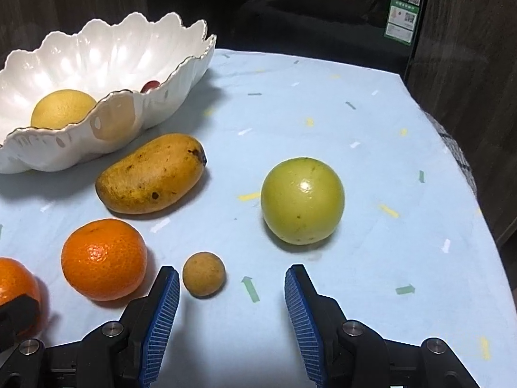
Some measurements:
Is the left half of the image free of the part of the white scalloped bowl located at 109,62?
(1) no
(2) yes
Answer: 1
Is it true that the mango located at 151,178 is anywhere but the right half of the image?
(1) yes
(2) no
Answer: 1
Which direction, right or left, would you tug the mango to get it nearer the middle of the image?
(1) left
(2) right
Answer: 2
If the white scalloped bowl located at 109,62 were pushed a little toward the left edge of the frame, would it get farther from the centre?
(1) yes
(2) no
Answer: 1
